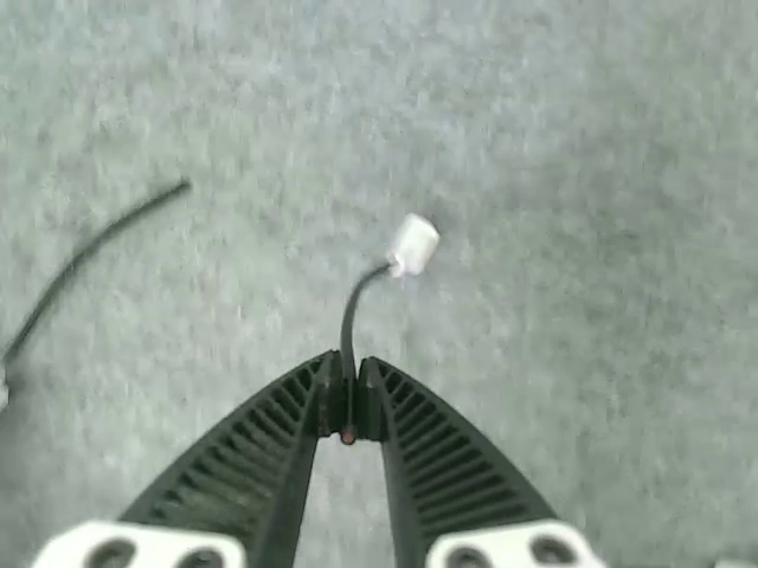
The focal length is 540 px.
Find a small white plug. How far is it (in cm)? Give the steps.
Position in the image: (417, 237)
Edge pixels: (398, 276), (426, 221)
Span in the image = √((426 - 398)² + (276 - 221)²) = 62 px
True span ≈ 3.2 cm
Depth = focal length · true span / span in the image = 540 · 3.2 / 62 = 27.9 cm
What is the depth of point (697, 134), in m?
0.28
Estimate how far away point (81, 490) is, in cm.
27.9
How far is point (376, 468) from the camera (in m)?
0.28
